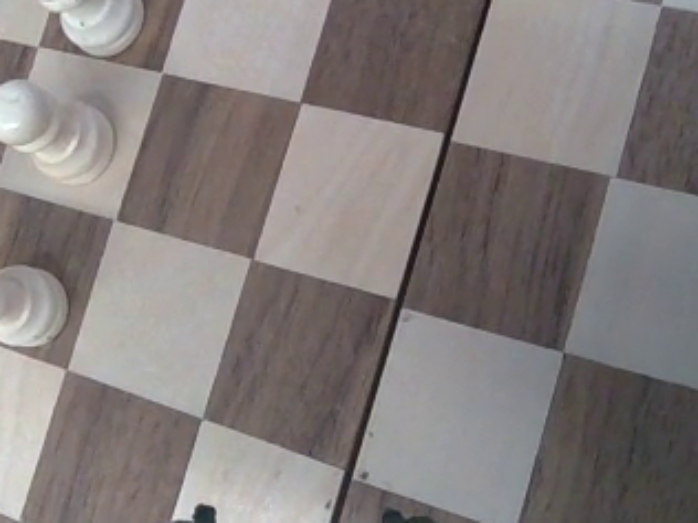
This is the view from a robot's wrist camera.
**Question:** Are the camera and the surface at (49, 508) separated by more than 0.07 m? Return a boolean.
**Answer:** true

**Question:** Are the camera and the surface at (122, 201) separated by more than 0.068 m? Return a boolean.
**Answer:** true

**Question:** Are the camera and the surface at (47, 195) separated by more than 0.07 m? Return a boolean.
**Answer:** true

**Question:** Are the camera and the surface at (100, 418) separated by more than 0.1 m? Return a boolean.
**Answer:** true

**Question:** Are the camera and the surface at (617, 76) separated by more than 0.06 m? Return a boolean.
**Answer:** true

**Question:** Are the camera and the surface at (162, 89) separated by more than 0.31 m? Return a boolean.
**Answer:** false

